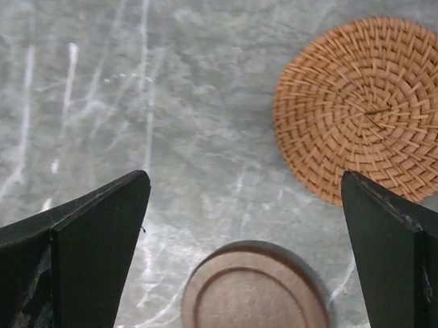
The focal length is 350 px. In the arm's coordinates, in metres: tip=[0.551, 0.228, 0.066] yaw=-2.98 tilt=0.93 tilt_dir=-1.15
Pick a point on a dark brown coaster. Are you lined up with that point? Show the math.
Dark brown coaster: at (255, 290)
Spot straight below the gripper: (277, 168)
Error right in the picture ≈ -0.014 m
Error up in the picture ≈ -0.072 m
Picture right, in the arm's axes = (cos(yaw), sin(yaw)) = (cos(-2.98), sin(-2.98)) = (-0.987, -0.161)
Picture up, in the arm's axes = (-sin(yaw), cos(yaw)) = (0.161, -0.987)
Move = error right × picture right + error up × picture up = -0.014 × (-0.987, -0.161) + (-0.072) × (0.161, -0.987) = (0.002, 0.073) m
New position = tip + move = (0.551, 0.228) + (0.002, 0.073) = (0.553, 0.301) m
Length of the move = √(0.002² + 0.073²) = 0.073 m
Lined up (within 0.02 m)? 0.073 ≥ 0.02, so no
